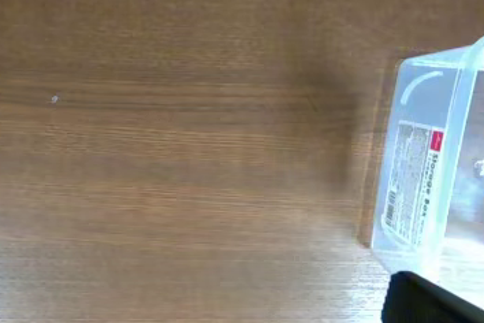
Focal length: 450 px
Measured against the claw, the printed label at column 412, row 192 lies right.
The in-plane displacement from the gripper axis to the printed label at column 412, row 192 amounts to 15.6cm to the right and 8.8cm down.
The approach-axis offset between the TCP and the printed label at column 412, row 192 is 17.9cm.
